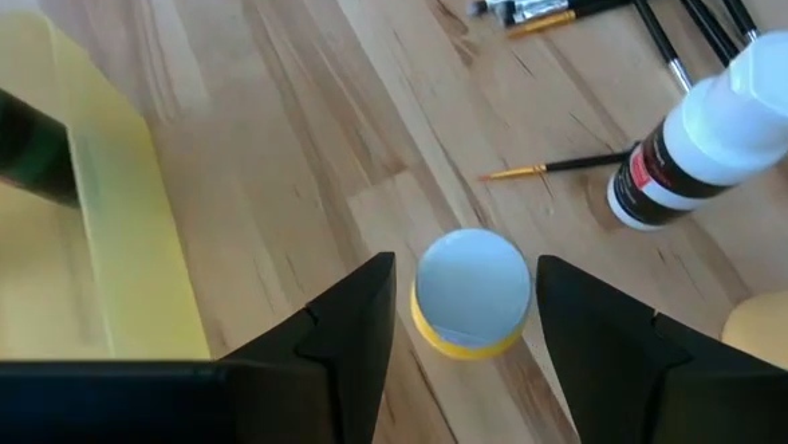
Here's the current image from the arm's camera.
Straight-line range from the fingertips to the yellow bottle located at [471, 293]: 1.0 centimeters.
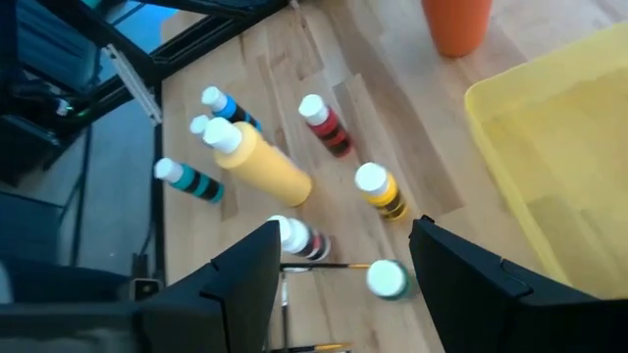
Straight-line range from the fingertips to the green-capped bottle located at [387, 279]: 15.1 centimeters.
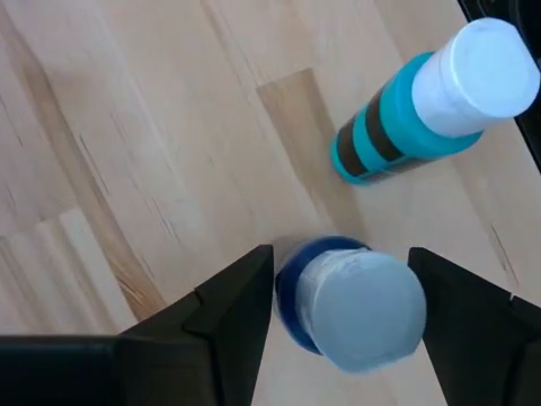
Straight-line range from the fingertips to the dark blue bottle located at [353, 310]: 2.7 centimeters.
